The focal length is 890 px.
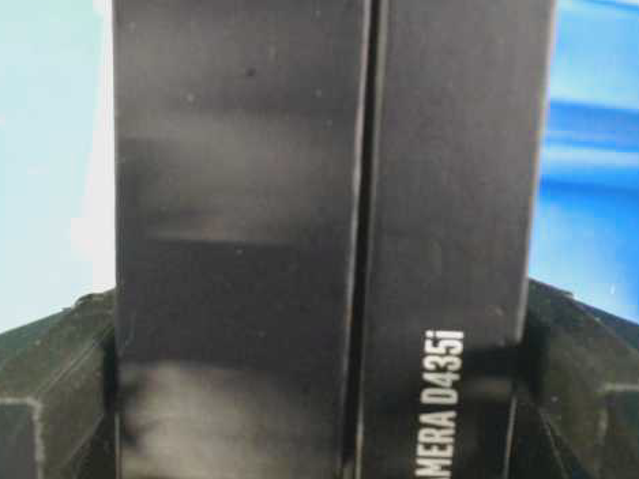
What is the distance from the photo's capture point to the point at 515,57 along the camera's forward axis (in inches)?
4.11

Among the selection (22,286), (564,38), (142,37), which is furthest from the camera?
(22,286)

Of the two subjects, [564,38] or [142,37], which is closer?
[142,37]

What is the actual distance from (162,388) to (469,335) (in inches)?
1.58

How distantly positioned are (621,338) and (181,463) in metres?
0.059

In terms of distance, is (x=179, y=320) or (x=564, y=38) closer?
(x=179, y=320)

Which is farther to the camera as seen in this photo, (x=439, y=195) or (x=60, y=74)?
(x=60, y=74)

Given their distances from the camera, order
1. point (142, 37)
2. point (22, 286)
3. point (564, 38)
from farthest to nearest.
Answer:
point (22, 286) → point (564, 38) → point (142, 37)

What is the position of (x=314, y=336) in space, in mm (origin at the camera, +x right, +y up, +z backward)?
(-1, -12, -112)

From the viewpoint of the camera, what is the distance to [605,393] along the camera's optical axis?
0.093m

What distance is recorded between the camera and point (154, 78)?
103 millimetres

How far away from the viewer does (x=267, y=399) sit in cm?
11.4

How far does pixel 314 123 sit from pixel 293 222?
0.012 metres

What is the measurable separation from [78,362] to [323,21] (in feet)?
0.162

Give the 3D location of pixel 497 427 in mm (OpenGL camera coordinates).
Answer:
(24, -25, -117)

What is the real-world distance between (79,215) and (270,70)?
1.087 feet

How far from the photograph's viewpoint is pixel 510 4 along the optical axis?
0.337 ft

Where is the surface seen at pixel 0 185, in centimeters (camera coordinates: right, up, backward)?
(-15.0, 2.5, -41.9)

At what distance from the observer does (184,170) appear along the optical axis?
4.19 inches

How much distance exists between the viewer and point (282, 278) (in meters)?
0.110

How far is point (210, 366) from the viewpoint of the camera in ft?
0.372

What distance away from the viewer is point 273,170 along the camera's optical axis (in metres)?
0.107
